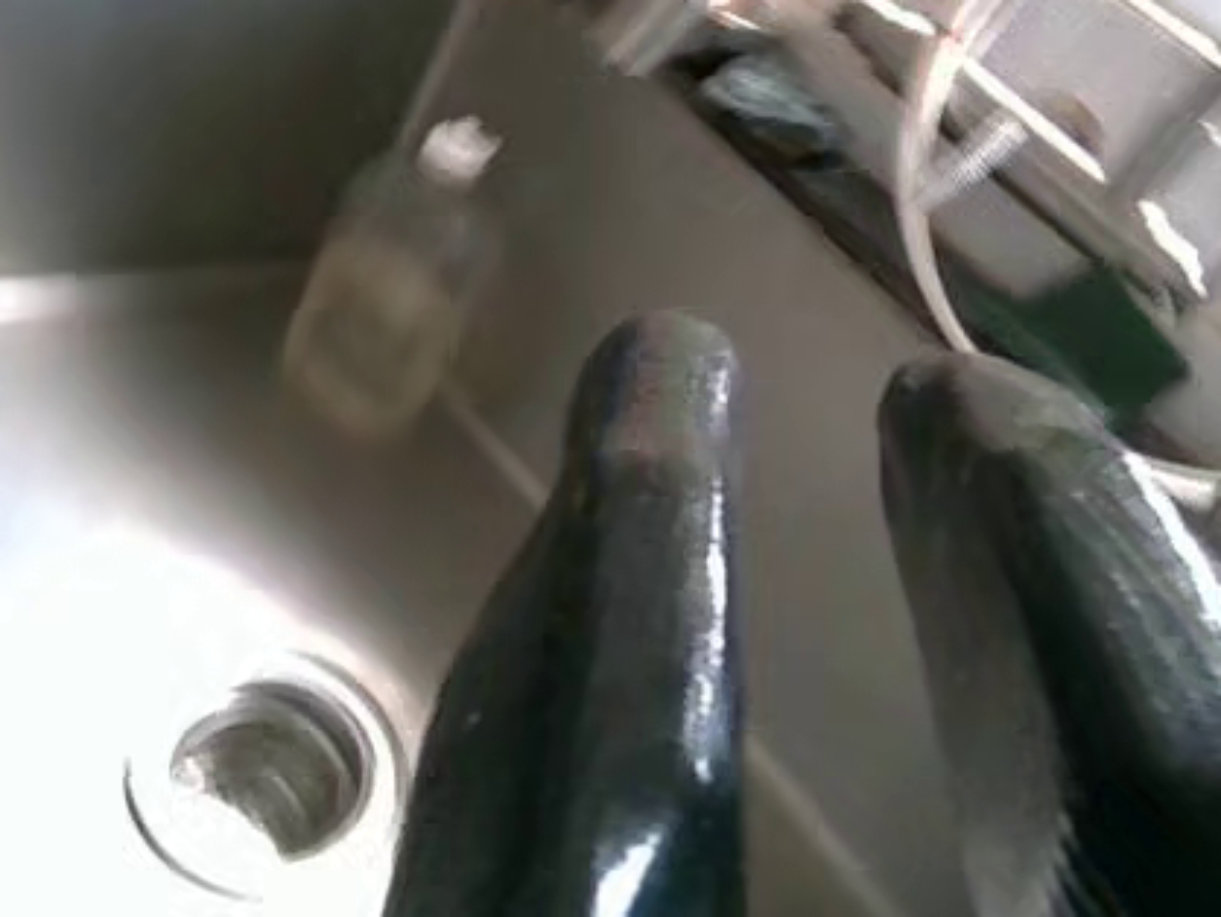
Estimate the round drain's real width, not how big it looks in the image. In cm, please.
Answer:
10.0
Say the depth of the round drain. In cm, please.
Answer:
45.0
